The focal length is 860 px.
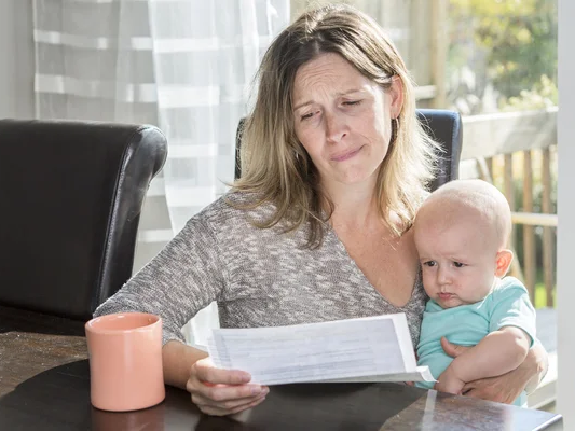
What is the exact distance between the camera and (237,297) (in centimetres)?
155

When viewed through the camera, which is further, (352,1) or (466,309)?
(352,1)

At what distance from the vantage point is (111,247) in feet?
5.35

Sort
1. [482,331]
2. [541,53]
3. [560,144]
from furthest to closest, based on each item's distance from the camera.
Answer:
[541,53]
[560,144]
[482,331]

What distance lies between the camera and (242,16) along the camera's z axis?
250 cm

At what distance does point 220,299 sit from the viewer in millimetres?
1559

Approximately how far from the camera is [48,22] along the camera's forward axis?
3.10 meters

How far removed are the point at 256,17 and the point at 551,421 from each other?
178 cm

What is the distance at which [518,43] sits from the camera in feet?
8.41

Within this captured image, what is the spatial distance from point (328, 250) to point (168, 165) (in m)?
1.26

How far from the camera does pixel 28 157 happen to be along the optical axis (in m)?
1.76

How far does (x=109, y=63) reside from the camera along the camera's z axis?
291 centimetres

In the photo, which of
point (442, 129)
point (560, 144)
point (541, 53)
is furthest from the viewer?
point (541, 53)

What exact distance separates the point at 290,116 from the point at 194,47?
117 cm

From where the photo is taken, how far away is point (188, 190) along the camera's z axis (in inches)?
106

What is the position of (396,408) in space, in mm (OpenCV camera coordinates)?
(133, 236, 1047)

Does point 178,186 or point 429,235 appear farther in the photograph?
point 178,186

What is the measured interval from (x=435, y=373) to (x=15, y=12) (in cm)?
240

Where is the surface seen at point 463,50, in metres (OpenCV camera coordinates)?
(0.56, -0.53, 2.74)

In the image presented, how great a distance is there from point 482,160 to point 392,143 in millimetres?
1210

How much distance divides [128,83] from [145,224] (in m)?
0.47

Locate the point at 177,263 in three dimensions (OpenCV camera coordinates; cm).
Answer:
(-18, 8, 144)

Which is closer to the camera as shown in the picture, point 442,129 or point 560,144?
point 442,129
